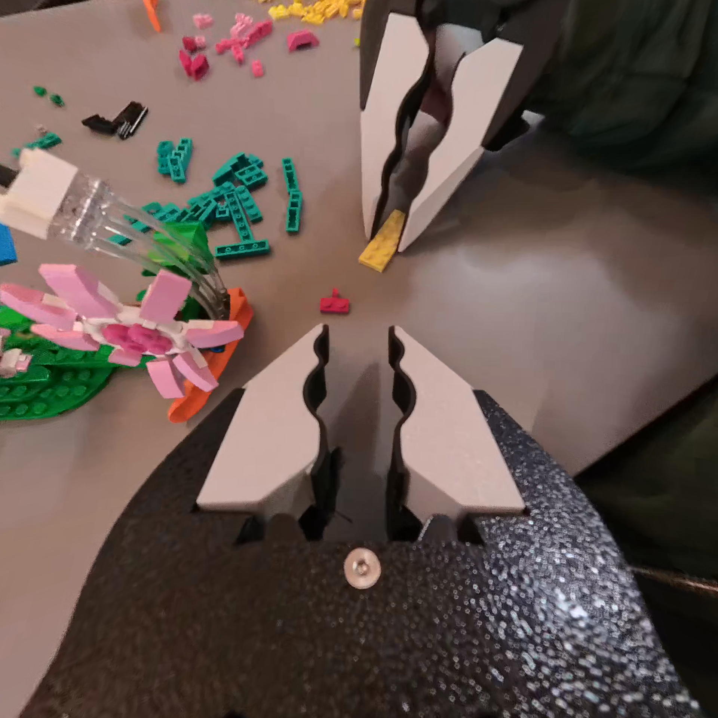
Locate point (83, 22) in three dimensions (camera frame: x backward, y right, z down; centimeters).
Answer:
(-29.1, -26.7, -32.5)

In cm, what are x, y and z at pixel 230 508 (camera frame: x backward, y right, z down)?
(-6.2, -2.7, 3.1)

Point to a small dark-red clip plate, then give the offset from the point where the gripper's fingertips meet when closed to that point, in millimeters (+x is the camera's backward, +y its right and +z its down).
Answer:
(335,303), offset (-16, -13, -16)

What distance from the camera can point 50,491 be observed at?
0.132 m

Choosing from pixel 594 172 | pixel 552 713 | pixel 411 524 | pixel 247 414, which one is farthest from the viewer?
pixel 594 172

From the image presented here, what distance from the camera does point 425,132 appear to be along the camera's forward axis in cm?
23.6

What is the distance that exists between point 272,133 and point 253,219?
3.69 inches

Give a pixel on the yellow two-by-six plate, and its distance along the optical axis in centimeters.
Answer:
[381, 245], 18.6 centimeters

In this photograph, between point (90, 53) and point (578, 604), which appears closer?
point (578, 604)

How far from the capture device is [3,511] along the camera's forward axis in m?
0.129

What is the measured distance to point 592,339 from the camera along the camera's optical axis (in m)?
0.167

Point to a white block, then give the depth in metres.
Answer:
(37,194), 0.071 metres

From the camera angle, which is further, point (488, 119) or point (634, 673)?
point (488, 119)

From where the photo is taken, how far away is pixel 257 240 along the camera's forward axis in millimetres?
191

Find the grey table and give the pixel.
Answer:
(544, 295)

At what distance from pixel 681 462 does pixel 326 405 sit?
0.515 feet

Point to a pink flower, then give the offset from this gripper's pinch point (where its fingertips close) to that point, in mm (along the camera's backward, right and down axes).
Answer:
[128, 334], offset (57, -73, 7)

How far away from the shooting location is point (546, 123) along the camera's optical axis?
0.241 meters

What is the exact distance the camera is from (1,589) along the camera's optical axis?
0.118 metres

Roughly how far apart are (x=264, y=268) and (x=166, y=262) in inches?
3.49

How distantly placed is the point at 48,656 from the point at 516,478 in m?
0.176

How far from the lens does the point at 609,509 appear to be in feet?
0.438
